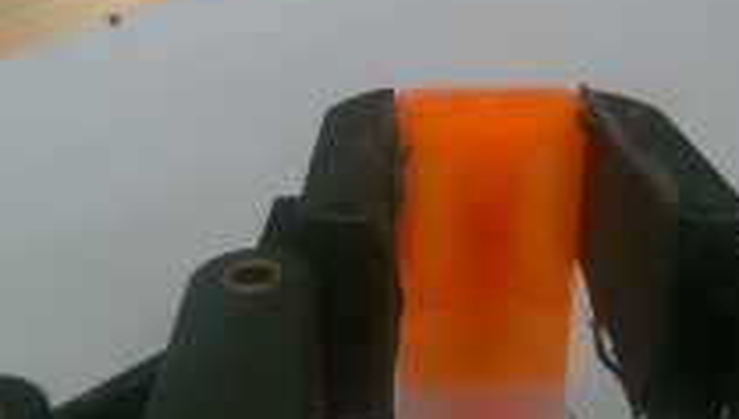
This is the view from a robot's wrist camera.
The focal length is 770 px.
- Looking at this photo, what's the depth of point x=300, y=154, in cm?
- Estimated at 26 cm.
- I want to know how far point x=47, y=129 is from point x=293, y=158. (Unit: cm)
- approx 8 cm
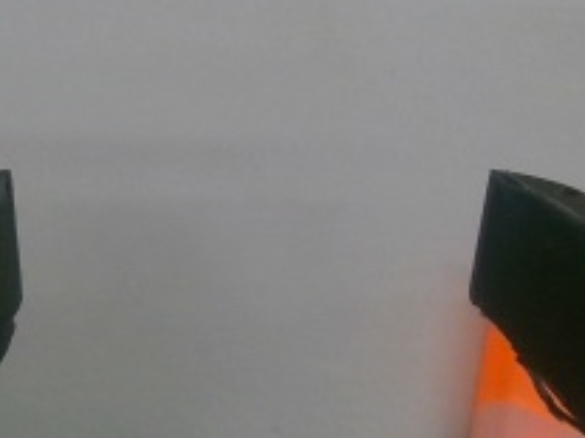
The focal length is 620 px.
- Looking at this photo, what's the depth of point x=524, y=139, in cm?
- Estimated at 22 cm.
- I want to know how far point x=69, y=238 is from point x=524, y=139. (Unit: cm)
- approx 16 cm
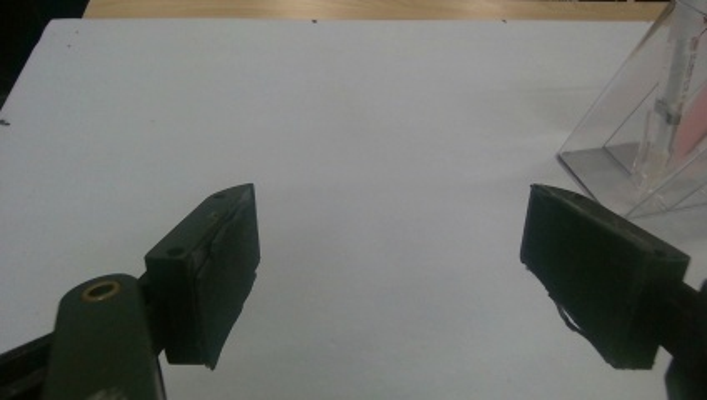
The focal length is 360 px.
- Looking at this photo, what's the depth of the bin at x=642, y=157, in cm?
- Estimated at 20 cm.
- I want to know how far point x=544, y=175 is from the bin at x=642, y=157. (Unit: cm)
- approx 5 cm
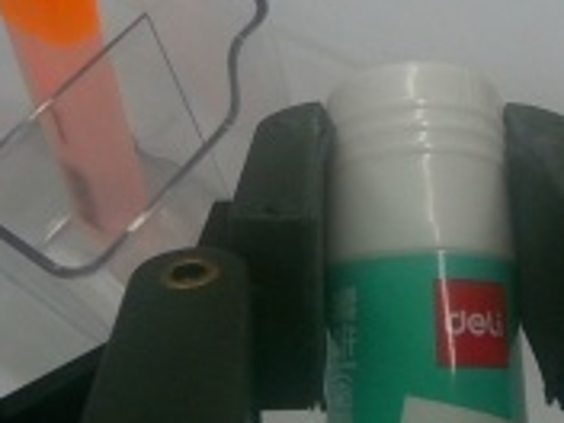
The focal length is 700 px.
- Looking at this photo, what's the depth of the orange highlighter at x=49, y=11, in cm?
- Estimated at 15 cm.
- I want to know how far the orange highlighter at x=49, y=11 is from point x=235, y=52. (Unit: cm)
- approx 5 cm
